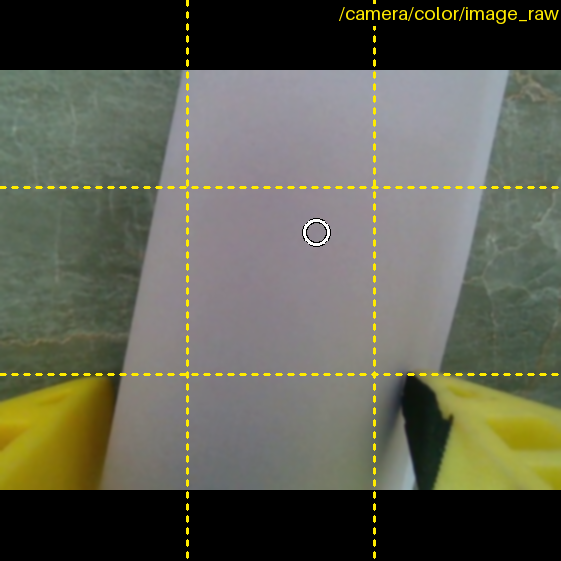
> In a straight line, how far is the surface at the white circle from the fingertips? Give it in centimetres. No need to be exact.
4 cm.
